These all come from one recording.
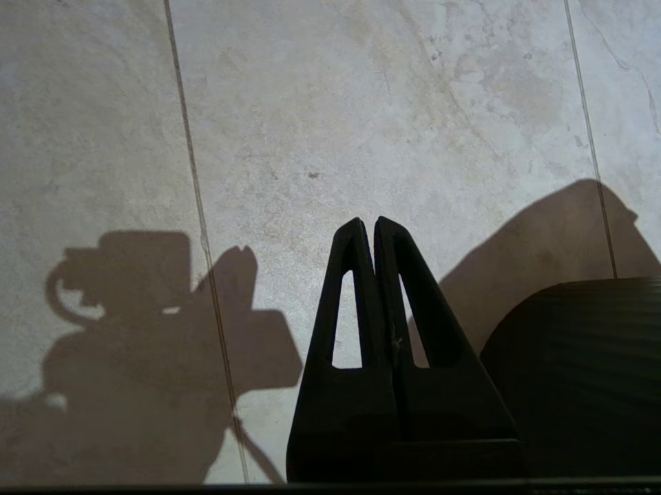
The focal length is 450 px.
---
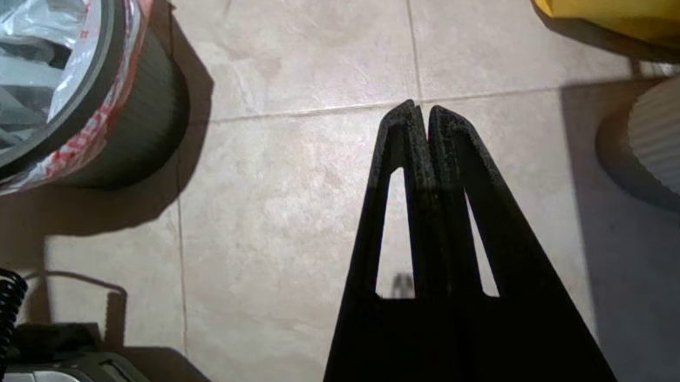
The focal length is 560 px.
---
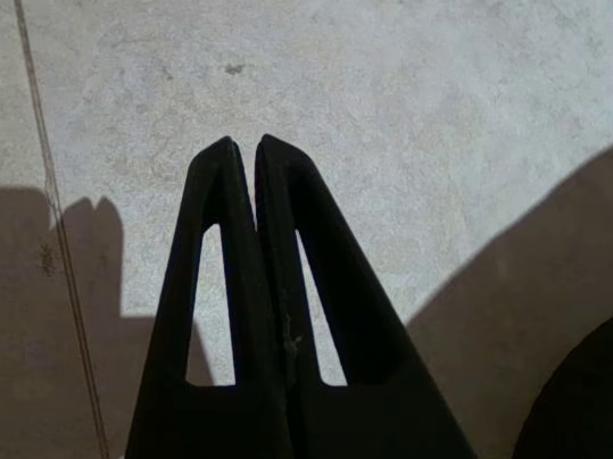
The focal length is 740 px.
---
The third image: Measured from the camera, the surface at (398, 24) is 294 mm away.
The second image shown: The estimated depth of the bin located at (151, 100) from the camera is 579 mm.
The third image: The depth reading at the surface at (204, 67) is 272 mm.
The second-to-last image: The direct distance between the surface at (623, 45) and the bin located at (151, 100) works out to 572 mm.
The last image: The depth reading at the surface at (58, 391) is 254 mm.
